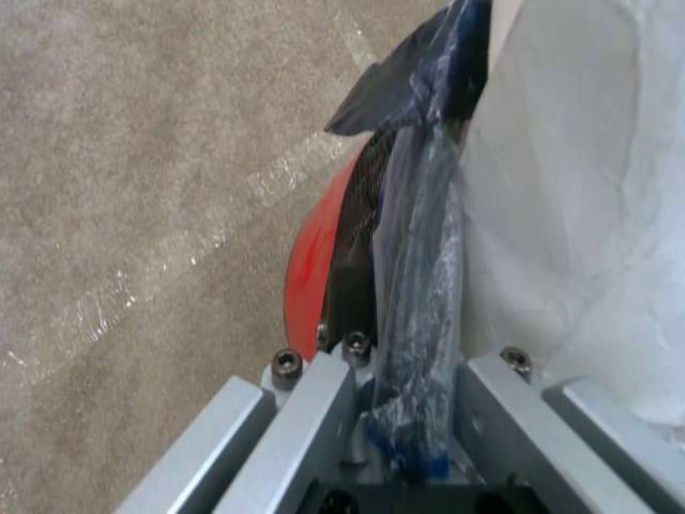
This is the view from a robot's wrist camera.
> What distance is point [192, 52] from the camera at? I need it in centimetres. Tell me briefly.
Measured from the camera, point [192, 52] is 51.4 centimetres away.
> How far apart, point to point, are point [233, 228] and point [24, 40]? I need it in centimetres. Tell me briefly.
The real-world distance between point [233, 228] and point [24, 40] is approximately 33.0 centimetres.
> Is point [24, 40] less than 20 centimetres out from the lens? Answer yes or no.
No
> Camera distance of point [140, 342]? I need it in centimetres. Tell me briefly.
Relative to the camera, point [140, 342] sits at a depth of 38.3 centimetres.
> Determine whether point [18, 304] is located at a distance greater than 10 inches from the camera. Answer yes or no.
Yes
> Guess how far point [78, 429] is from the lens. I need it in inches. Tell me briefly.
Point [78, 429] sits 13.6 inches from the camera.
